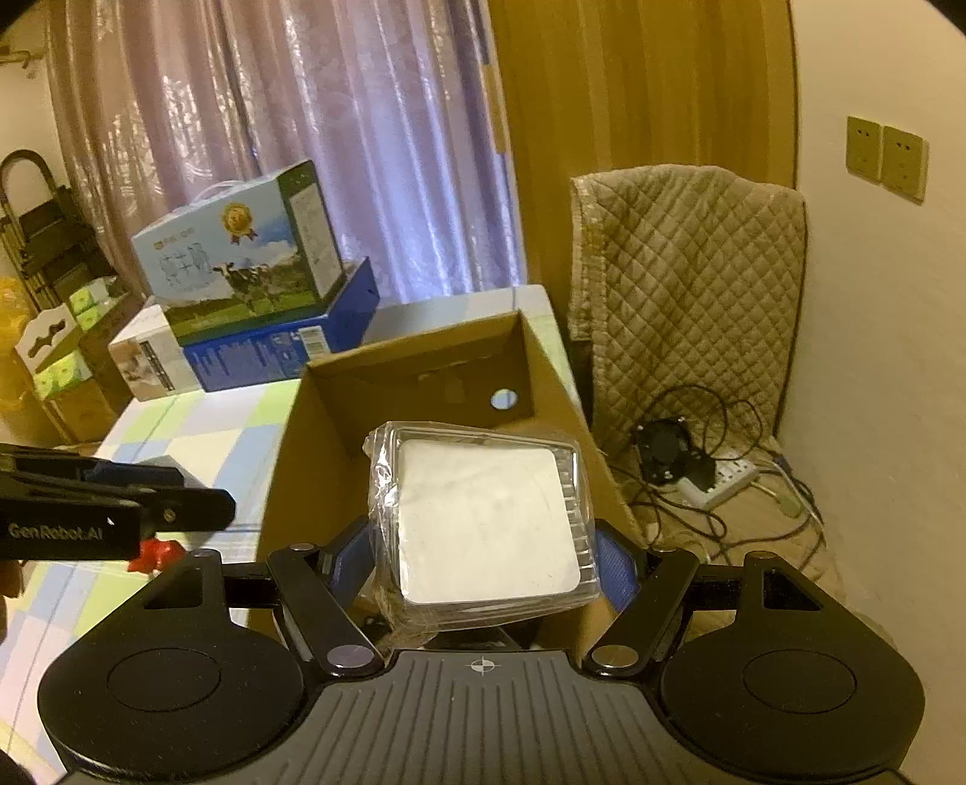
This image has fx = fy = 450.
Question: Let's figure out how wide the white card seen at (484, 527) is. Answer in centimetres. Format: JSON
Answer: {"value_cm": 4.8}

Question: which is nearer, the cardboard box seen at (246, 257) or the white card seen at (484, 527)
Format: JSON
Answer: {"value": "white card"}

